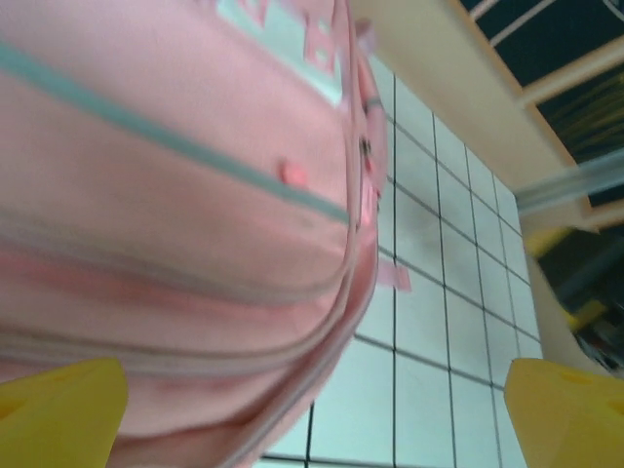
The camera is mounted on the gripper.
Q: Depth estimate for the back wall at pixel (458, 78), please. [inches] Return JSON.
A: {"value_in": 23}
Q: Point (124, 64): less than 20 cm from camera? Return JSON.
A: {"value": true}
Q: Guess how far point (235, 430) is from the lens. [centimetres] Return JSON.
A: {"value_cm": 17}
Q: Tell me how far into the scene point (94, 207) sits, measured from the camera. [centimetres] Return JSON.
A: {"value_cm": 13}
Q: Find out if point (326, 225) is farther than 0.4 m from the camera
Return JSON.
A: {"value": false}
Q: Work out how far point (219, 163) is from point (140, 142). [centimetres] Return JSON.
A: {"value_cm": 3}
